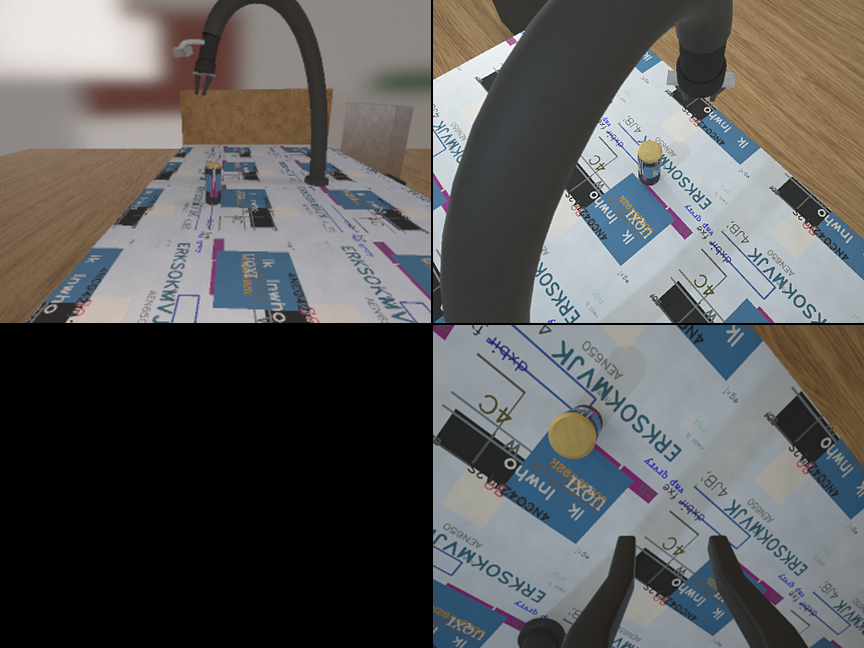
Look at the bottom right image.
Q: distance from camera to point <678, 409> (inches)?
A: 17.3in
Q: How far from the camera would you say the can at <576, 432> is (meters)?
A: 0.307m
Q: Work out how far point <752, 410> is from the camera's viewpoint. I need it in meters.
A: 0.453m
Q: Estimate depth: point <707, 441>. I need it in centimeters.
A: 46.4cm
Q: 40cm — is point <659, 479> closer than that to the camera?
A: no
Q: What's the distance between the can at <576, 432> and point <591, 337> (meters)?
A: 0.175m
